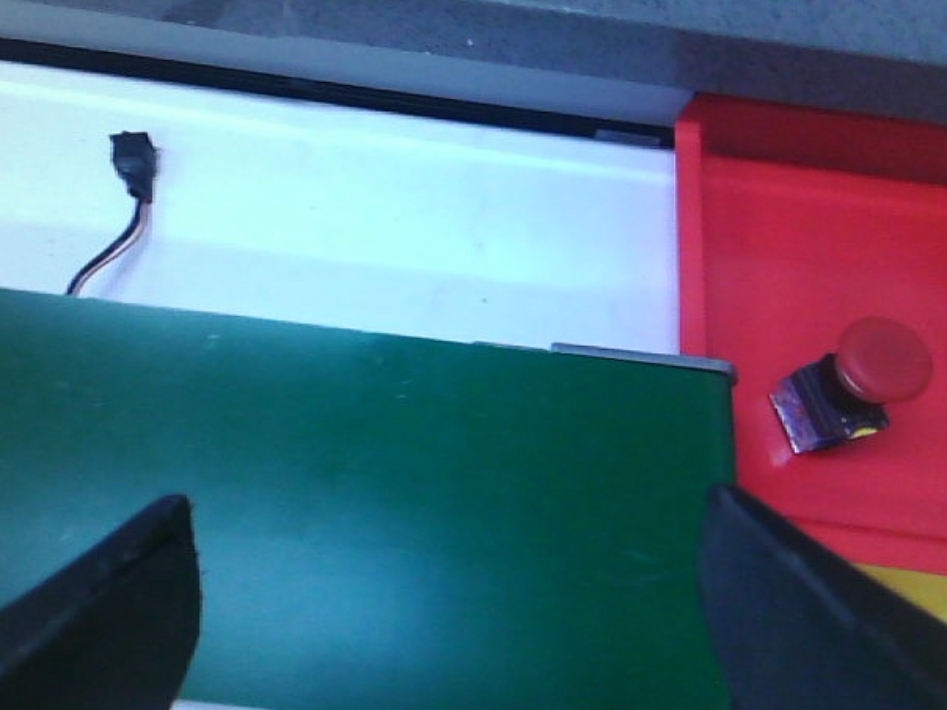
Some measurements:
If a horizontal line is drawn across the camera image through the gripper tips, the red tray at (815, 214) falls above it.
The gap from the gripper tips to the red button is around 27.1 cm.
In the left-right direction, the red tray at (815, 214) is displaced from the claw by 20.6 cm right.
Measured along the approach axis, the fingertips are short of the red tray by 34.5 cm.
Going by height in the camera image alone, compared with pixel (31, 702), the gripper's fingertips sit higher.
